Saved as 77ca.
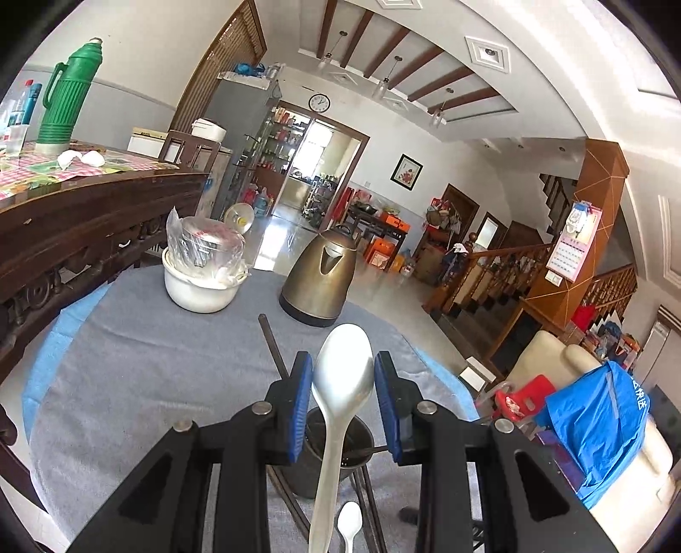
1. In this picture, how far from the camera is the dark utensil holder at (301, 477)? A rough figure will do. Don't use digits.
Twenty-three centimetres
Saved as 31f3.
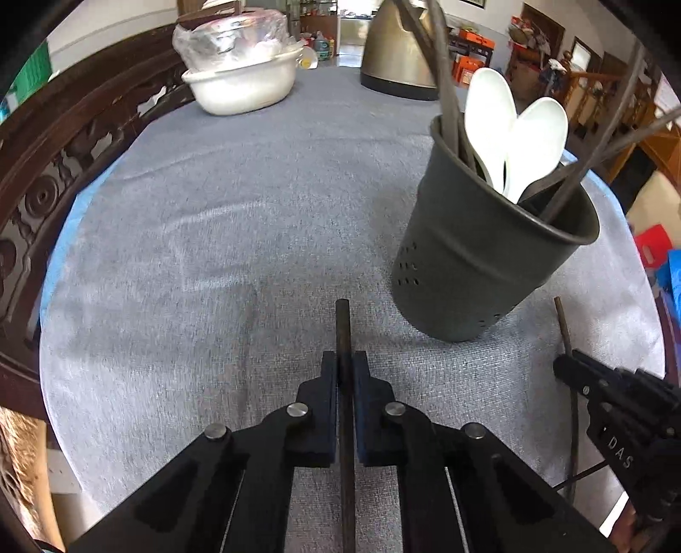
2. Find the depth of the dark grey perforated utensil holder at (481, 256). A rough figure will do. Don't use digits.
Seven centimetres
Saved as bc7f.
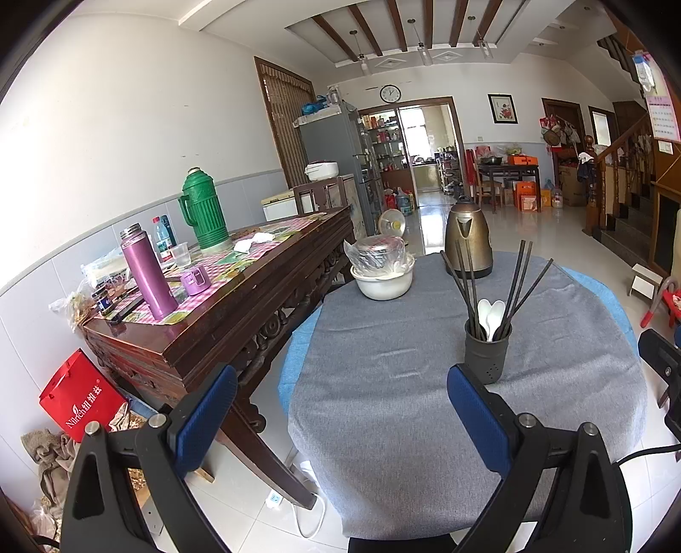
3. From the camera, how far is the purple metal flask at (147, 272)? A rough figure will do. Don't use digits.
Forty centimetres
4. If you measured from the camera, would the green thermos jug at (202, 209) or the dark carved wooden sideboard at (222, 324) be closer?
The dark carved wooden sideboard
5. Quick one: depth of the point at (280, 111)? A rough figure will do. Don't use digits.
Two hundred forty-three centimetres
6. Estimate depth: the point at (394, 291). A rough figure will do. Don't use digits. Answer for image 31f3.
Fourteen centimetres
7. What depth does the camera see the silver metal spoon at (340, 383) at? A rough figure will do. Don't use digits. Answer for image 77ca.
Twelve centimetres
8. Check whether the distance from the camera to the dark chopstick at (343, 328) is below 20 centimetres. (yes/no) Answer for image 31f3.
Yes
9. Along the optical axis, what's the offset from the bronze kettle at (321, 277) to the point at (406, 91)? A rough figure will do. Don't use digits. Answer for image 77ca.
Two hundred forty-two centimetres
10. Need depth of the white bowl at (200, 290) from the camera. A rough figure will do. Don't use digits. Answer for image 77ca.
Forty-two centimetres
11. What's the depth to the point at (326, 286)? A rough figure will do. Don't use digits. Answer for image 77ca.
Fifty-eight centimetres
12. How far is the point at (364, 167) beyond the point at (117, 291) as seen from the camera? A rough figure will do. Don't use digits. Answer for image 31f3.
Seven centimetres
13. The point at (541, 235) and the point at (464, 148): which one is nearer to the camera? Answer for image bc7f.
The point at (541, 235)
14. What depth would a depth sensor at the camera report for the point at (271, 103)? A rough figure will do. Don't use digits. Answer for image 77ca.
Two hundred forty-one centimetres
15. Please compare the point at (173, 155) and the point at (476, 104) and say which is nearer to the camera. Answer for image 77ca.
The point at (173, 155)
